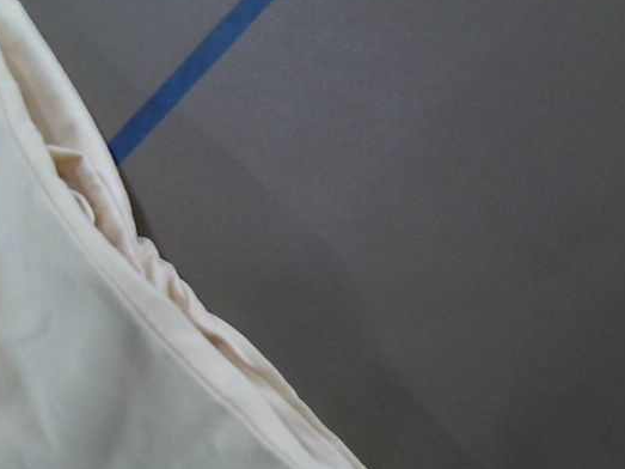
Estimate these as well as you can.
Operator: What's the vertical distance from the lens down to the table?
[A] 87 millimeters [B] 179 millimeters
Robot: [B] 179 millimeters
